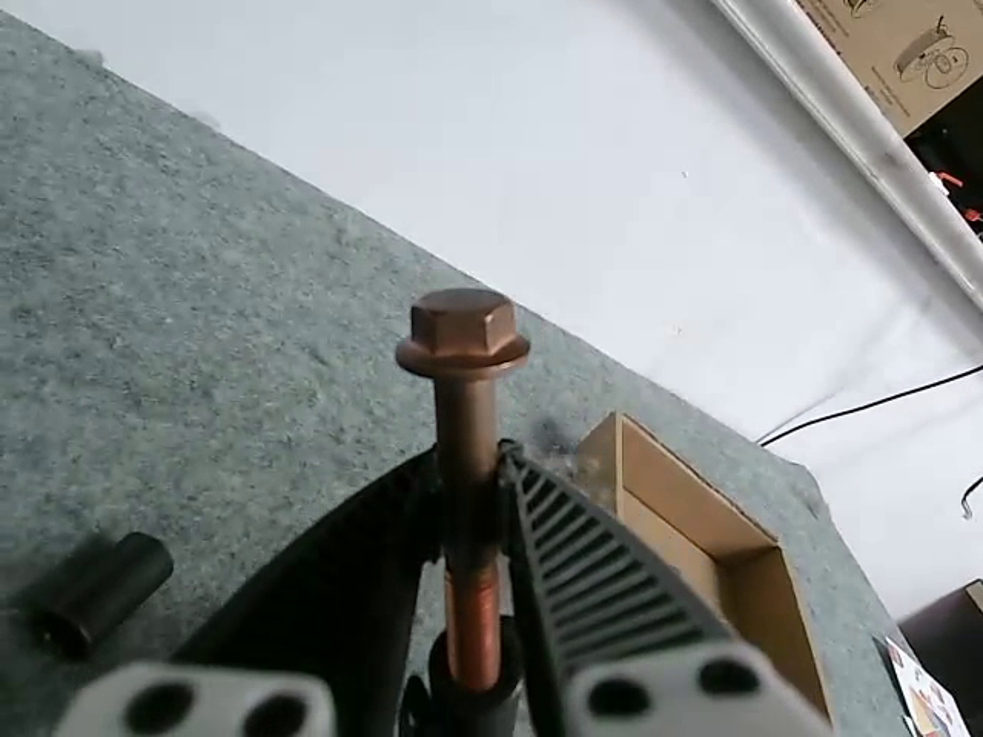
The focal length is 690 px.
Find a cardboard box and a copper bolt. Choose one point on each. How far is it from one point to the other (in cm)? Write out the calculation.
Cardboard box: pixel (722, 553), depth ≈ 45.5 cm
Copper bolt: pixel (463, 344), depth ≈ 9.6 cm
Gap across the image ≈ 19.8 cm
Depth gap = 45.5 − 9.6 = 35.9 cm
Straight-line distance = √(gap across the image² + depth gap²) = √(19.8² + 35.9²) = 41.0 cm
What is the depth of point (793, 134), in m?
0.47
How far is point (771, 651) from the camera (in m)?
0.39
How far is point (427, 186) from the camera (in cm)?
45.1
